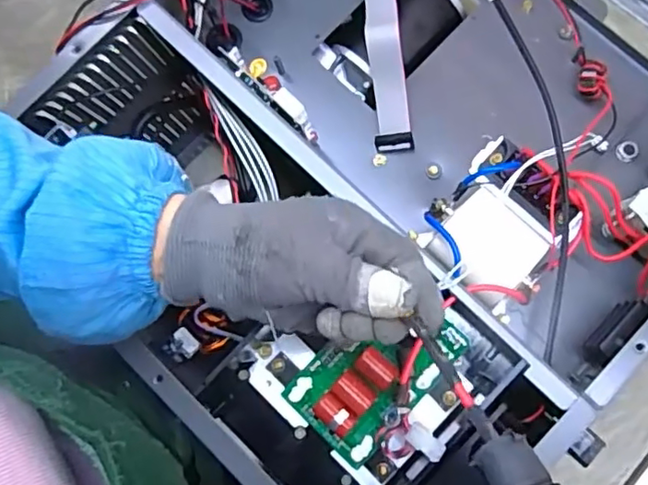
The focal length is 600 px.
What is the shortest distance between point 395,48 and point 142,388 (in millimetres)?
309

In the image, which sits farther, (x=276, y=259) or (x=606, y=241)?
(x=606, y=241)

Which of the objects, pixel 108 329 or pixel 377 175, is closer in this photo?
pixel 108 329

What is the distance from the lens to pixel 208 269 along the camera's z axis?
315 millimetres

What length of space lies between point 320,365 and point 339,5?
0.304m

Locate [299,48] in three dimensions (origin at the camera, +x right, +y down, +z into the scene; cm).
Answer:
(-1.9, -16.6, 51.4)

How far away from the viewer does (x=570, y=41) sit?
18.82 inches

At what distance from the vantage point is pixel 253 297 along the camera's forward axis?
315 mm

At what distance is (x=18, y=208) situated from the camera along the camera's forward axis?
30.2cm

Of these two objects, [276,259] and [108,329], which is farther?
[108,329]

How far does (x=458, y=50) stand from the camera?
492 mm

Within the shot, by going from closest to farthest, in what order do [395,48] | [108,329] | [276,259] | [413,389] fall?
[276,259]
[108,329]
[413,389]
[395,48]

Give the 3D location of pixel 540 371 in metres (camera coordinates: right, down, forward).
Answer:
(0.136, 0.080, 0.366)

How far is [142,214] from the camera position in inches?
12.48

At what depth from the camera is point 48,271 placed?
0.999ft

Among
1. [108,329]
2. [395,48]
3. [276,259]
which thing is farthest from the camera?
[395,48]

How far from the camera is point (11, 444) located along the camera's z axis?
0.811ft

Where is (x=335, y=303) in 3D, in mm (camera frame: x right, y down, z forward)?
(8, 30, 305)

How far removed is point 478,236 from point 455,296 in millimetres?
46

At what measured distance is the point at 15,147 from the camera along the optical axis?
328mm

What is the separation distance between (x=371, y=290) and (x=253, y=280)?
0.197ft

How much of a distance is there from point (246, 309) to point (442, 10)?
0.323m

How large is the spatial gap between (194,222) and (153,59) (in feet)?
0.765
